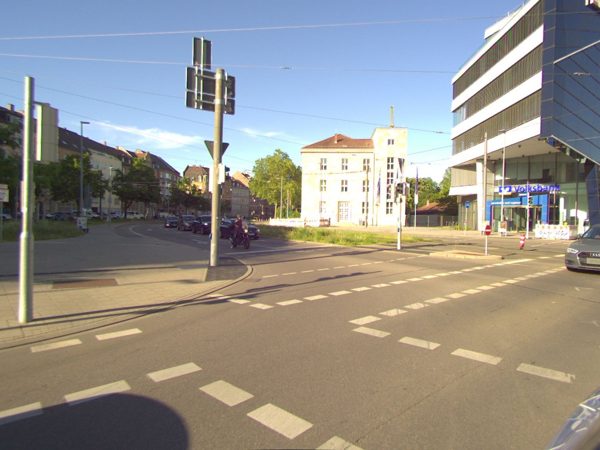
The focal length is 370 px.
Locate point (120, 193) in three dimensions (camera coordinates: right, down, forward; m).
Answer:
(-34.59, -5.86, 70.99)

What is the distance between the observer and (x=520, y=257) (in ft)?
47.9

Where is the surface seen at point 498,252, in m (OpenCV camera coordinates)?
(8.81, 1.16, 16.73)

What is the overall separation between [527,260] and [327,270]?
7.57 meters

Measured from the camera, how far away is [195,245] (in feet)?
69.2

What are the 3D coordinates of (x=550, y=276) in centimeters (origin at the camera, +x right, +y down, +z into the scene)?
(650, 129, 983)

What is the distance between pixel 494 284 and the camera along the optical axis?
874cm

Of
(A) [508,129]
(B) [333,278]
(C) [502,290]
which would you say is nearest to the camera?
(C) [502,290]

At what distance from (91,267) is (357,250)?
1129 cm

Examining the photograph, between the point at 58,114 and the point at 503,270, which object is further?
the point at 503,270

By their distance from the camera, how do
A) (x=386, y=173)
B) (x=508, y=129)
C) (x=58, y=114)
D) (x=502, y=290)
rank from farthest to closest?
1. (x=386, y=173)
2. (x=508, y=129)
3. (x=502, y=290)
4. (x=58, y=114)

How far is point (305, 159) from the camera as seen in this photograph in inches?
2483

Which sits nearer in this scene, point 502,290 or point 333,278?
point 502,290

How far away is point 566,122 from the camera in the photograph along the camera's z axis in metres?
30.3

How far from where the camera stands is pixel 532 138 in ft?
110

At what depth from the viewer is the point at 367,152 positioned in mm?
62114

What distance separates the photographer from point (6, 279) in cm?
837

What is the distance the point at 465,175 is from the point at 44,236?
152ft

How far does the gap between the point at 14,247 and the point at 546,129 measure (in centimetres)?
3538

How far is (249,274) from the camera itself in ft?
35.3

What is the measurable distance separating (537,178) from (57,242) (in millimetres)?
44208

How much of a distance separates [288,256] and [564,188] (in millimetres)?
36841

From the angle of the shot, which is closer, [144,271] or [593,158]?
[144,271]
